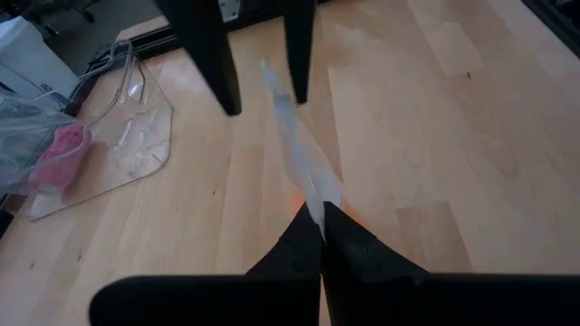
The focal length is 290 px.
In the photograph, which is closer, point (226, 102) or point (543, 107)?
point (226, 102)

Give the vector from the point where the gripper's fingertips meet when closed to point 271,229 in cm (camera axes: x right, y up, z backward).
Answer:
(-3.0, -4.3, -17.4)

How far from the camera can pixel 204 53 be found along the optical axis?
10.3cm

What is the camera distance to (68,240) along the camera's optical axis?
0.36m

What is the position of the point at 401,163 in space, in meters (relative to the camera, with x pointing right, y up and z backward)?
(0.106, 0.002, -0.282)

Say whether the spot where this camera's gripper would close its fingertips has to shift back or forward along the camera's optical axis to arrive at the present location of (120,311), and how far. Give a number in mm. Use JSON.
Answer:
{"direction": "back", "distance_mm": 74}

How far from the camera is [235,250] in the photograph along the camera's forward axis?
28.2cm

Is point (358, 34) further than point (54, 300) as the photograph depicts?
Yes

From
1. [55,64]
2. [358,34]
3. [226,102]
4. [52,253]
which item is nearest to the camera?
[226,102]

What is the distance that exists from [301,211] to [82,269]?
345 millimetres

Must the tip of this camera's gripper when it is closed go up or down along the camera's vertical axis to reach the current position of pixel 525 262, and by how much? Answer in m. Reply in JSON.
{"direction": "down", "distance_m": 0.050}

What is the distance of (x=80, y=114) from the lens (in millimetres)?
537

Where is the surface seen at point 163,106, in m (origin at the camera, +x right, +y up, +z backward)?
(-0.205, 0.095, -0.466)

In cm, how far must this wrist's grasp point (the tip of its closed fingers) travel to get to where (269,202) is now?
19.6

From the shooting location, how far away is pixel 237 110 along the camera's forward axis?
11.3 centimetres

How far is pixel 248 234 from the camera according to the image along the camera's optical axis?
0.942 ft

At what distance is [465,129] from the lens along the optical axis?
28.3 cm

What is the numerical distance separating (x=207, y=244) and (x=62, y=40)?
4162 mm

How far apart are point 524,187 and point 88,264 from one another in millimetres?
437

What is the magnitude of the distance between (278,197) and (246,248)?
5.9 cm

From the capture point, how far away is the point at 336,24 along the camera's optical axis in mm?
452

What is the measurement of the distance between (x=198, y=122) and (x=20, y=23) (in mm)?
2429

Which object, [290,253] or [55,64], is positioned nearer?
[290,253]

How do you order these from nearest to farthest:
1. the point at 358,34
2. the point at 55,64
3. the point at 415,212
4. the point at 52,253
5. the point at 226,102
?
the point at 226,102, the point at 415,212, the point at 52,253, the point at 358,34, the point at 55,64

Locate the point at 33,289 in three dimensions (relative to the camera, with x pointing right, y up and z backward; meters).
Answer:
(-0.293, -0.140, -0.329)

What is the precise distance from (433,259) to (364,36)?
0.32 meters

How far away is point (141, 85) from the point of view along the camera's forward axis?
372mm
